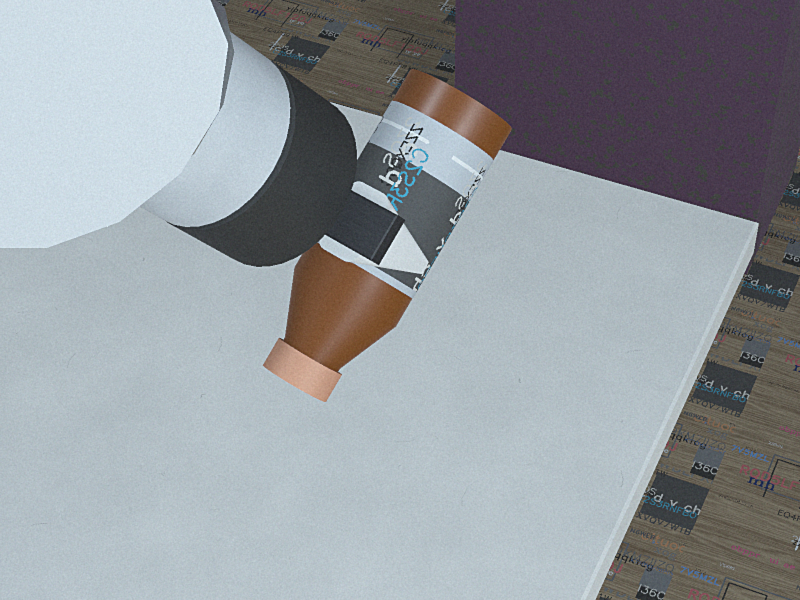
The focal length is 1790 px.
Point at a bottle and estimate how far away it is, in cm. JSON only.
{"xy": [425, 189], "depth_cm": 70.8}
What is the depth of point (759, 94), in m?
2.118
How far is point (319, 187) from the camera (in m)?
0.643
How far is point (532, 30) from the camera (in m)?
2.200
